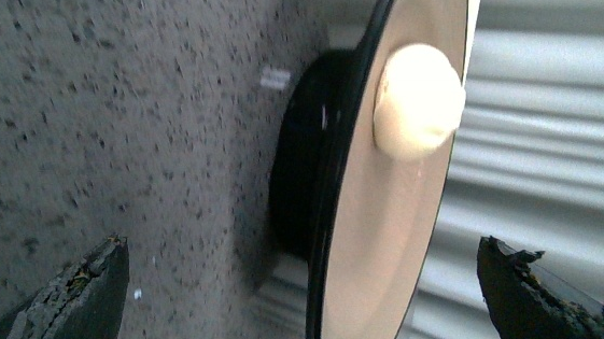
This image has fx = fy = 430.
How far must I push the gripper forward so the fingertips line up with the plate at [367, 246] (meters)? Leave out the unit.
0.115
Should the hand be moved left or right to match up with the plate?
right
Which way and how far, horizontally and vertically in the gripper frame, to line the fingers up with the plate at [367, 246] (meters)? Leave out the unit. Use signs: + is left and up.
[-0.055, -0.103]
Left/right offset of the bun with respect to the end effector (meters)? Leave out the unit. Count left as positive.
-0.064
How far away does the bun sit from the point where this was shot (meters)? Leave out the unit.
0.195
